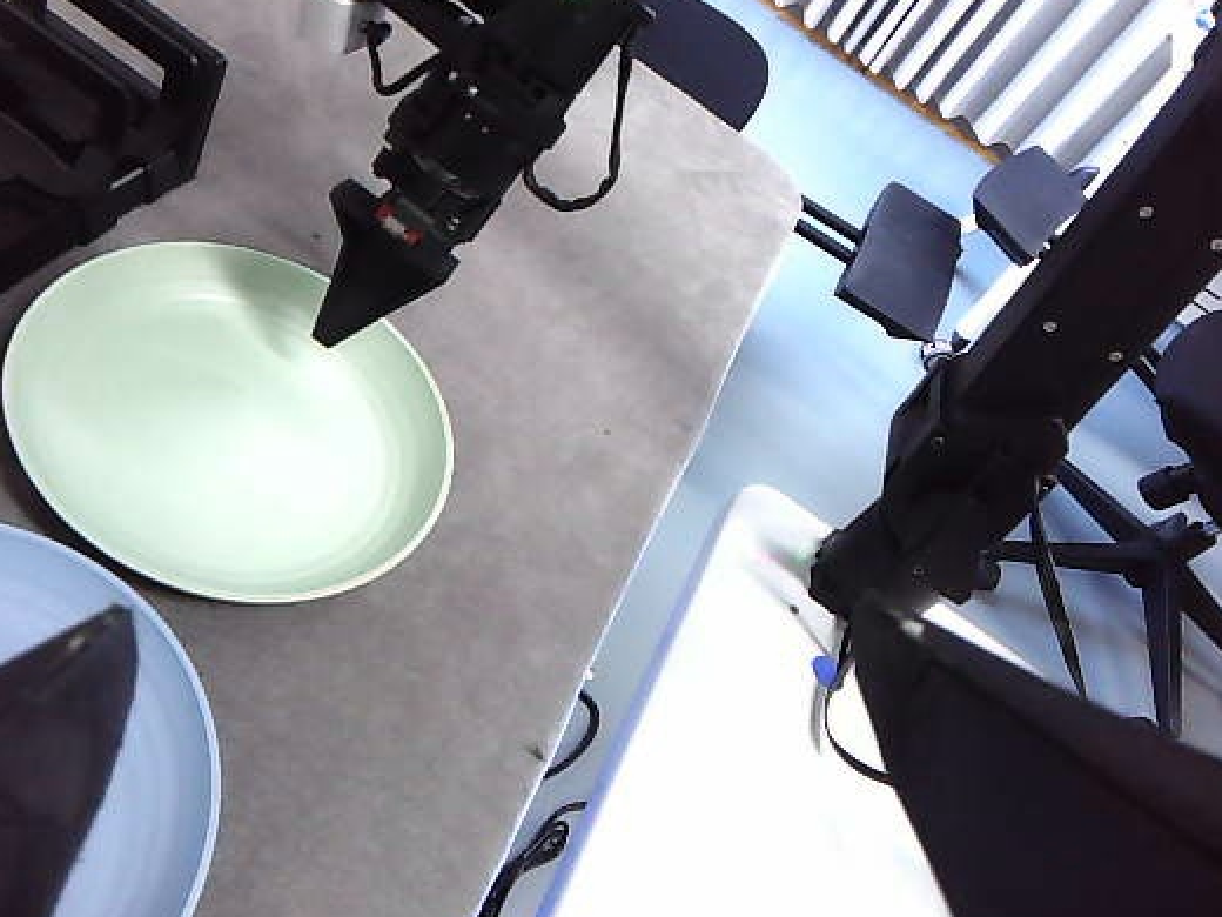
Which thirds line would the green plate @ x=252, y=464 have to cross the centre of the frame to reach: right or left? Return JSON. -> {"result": "right"}
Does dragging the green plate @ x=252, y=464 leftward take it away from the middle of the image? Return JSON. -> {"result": "yes"}
